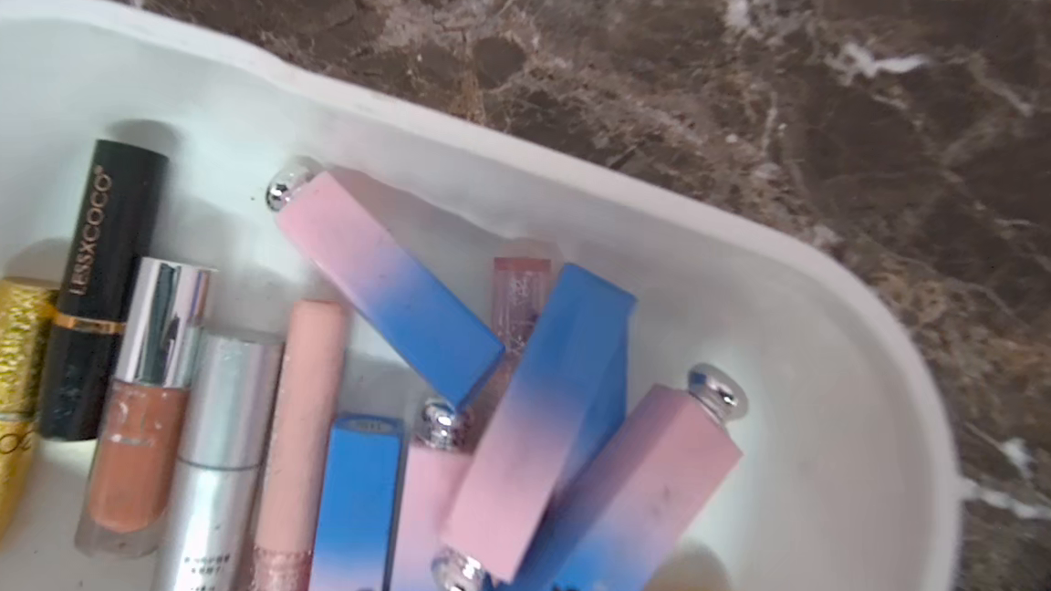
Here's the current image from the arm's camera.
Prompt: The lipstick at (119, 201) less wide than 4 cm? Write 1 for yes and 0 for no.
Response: 1

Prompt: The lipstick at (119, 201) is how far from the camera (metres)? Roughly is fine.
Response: 0.17 m.

